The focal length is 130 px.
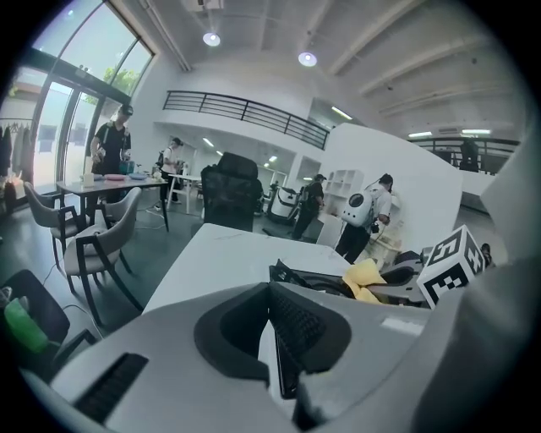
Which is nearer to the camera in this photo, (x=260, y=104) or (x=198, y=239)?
(x=198, y=239)

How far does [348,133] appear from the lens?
9.596ft

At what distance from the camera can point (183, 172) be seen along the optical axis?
235.9 cm

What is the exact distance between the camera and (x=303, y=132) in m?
3.915

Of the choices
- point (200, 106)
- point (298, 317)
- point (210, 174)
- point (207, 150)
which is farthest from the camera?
point (207, 150)

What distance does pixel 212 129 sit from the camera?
3.488 meters

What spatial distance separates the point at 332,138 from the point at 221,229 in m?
4.814

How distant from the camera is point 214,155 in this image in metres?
4.666

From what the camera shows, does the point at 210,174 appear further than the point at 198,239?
Yes

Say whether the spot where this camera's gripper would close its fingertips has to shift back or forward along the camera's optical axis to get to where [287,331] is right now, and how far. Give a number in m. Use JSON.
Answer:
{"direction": "back", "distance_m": 0.039}

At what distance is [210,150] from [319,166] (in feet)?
14.291

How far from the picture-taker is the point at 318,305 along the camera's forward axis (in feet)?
0.203

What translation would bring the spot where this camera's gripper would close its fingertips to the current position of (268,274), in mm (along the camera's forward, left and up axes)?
(245, 10, -112)

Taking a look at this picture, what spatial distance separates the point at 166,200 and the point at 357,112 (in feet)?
24.163

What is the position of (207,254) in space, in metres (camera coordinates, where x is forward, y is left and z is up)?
(0.354, 0.184, -0.111)

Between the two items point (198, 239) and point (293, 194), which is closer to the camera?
point (198, 239)

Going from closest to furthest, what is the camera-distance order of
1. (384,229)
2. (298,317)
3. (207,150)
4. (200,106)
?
(298,317), (384,229), (200,106), (207,150)

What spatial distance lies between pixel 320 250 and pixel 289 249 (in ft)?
0.649

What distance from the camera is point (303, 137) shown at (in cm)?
395.2

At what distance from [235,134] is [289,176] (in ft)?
7.488

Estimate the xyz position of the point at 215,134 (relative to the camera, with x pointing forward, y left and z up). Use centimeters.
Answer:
(390.9, 193.2, 302.0)

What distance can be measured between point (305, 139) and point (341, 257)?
457.7 centimetres

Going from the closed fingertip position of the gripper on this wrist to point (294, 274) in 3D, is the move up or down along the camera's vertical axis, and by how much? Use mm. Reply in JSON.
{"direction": "down", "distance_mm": 51}

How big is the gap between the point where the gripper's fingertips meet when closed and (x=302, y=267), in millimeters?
367

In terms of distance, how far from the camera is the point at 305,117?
12.413 feet

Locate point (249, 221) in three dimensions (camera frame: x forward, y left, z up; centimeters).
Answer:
(113.6, 17.3, -3.6)

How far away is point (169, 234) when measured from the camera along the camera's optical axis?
159.2 cm
